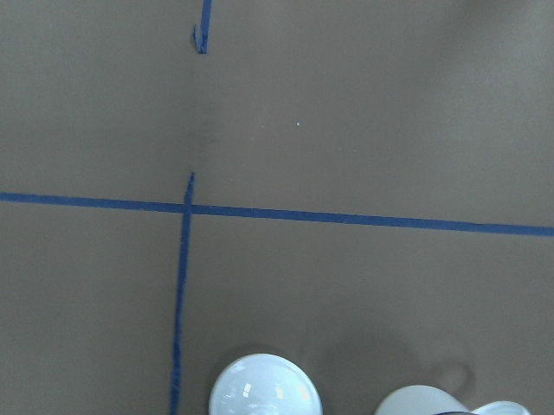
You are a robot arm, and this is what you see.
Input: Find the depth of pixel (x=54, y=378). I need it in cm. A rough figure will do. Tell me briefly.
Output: From the viewpoint of this photo, pixel (x=54, y=378) is 42 cm away.
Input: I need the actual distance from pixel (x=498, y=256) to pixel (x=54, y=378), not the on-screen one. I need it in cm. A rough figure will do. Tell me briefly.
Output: A straight line from pixel (x=498, y=256) to pixel (x=54, y=378) would be 48 cm long.
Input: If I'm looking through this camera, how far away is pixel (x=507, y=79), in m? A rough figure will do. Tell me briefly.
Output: The range from the camera to pixel (x=507, y=79) is 0.45 m.
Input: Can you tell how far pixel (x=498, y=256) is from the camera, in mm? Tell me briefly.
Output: The depth of pixel (x=498, y=256) is 427 mm.
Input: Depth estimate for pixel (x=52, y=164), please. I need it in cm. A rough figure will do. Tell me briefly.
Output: In camera coordinates, pixel (x=52, y=164) has a depth of 45 cm.
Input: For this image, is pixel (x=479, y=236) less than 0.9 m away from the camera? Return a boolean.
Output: true
